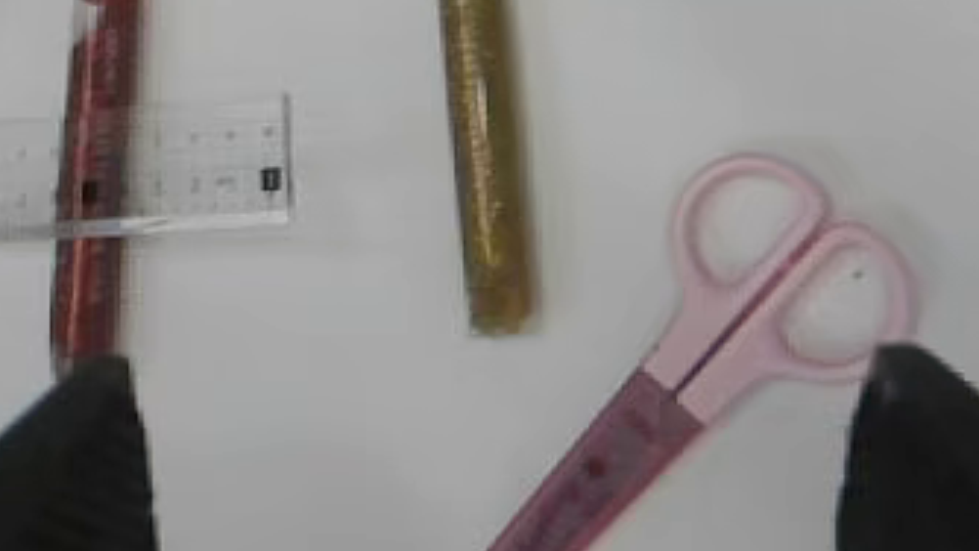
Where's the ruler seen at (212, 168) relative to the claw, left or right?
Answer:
left
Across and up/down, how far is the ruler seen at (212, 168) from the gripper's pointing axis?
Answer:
left 0.058m, down 0.075m
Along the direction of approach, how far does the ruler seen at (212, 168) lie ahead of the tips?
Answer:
0.187m
